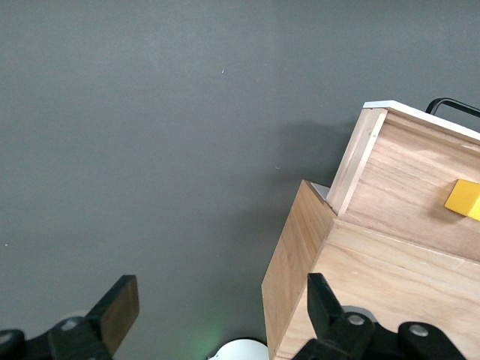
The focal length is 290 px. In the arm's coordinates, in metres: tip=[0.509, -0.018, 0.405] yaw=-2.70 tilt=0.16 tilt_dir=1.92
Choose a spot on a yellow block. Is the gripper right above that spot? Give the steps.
Yellow block: at (463, 199)
Going straight down, the gripper lands at: (239, 161)
Gap right in the image ~ 0.334 m
Gap up in the image ~ -0.035 m
Image right, in the arm's axes = (cos(yaw), sin(yaw)) = (cos(-2.70), sin(-2.70)) = (-0.904, -0.427)
Image up, in the arm's axes = (-sin(yaw), cos(yaw)) = (0.427, -0.904)
Move = gap right * image right + gap up * image up = 0.334 * (-0.904, -0.427) + (-0.035) * (0.427, -0.904) = (-0.317, -0.111) m
New position = tip + move = (0.509, -0.018) + (-0.317, -0.111) = (0.192, -0.129) m
Distance to move = sqrt((-0.317)**2 + (-0.111)**2) = 0.336 m
Lined up (within 0.02 m)? 0.336 >= 0.02, so no
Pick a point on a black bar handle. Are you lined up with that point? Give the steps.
Black bar handle: at (452, 103)
Going straight down, the gripper lands at: (239, 161)
Gap right in the image ~ 0.296 m
Gap up in the image ~ 0.102 m
Image right, in the arm's axes = (cos(yaw), sin(yaw)) = (cos(-2.70), sin(-2.70)) = (-0.904, -0.427)
Image up, in the arm's axes = (-sin(yaw), cos(yaw)) = (0.427, -0.904)
Move = gap right * image right + gap up * image up = 0.296 * (-0.904, -0.427) + 0.102 * (0.427, -0.904) = (-0.224, -0.219) m
New position = tip + move = (0.509, -0.018) + (-0.224, -0.219) = (0.285, -0.237) m
Distance to move = sqrt((-0.224)**2 + (-0.219)**2) = 0.313 m
Lined up (within 0.02 m)? 0.313 >= 0.02, so no
